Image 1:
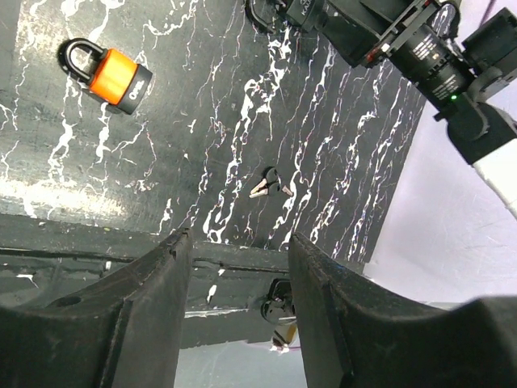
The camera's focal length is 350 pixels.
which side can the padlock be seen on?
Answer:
Left
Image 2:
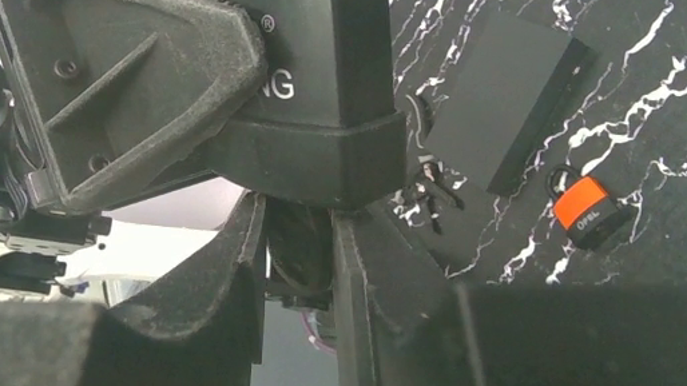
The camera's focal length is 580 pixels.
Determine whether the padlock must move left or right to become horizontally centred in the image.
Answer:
Left
